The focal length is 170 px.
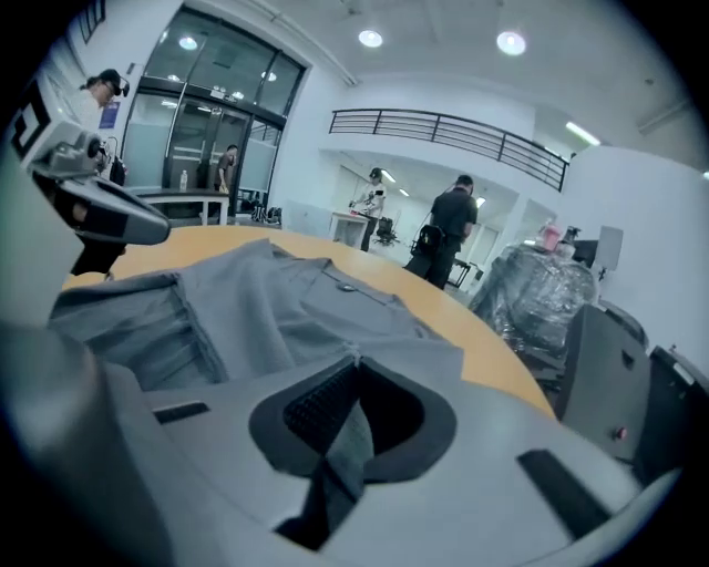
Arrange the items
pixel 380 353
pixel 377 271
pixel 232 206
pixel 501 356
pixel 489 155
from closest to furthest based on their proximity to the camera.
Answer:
pixel 380 353, pixel 501 356, pixel 377 271, pixel 489 155, pixel 232 206

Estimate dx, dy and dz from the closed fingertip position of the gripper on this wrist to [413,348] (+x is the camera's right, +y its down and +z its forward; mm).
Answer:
(83, 43, 101)

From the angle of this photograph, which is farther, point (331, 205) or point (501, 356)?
point (331, 205)

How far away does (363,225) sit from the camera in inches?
111.49

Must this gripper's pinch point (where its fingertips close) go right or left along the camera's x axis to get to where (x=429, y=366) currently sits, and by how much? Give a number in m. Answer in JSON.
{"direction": "right", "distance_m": 0.096}

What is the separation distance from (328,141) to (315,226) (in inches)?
150.68

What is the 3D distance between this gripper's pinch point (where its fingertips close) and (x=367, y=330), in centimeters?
12.3

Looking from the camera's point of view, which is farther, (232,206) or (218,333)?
(232,206)

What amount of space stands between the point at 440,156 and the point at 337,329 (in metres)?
4.18

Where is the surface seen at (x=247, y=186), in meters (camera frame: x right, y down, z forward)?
(-2.842, -2.352, 3.572)

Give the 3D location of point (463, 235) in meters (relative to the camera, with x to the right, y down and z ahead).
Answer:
(0.905, -0.355, 1.260)

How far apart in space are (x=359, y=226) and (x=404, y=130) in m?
2.88

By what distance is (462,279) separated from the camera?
349.4cm

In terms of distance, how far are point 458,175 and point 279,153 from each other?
441.4 cm

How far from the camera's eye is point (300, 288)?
282 mm

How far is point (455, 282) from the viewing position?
3700 millimetres

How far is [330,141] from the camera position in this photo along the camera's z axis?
13.338 ft

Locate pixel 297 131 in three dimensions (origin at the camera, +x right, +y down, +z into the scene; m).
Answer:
(-1.558, -3.814, 3.402)

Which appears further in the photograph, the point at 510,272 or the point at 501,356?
the point at 510,272

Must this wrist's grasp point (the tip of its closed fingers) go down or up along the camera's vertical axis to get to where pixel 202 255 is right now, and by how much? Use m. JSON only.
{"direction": "up", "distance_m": 0.100}

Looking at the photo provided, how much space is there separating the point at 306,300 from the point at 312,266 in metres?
0.13

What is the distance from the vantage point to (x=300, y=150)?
3.81 meters

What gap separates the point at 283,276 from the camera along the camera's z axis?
27.9 cm

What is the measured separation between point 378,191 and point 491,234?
21.511ft

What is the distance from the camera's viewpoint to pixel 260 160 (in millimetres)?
3456

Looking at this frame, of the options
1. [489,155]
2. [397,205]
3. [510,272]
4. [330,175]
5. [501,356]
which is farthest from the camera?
[397,205]

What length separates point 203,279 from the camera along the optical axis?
0.648 ft
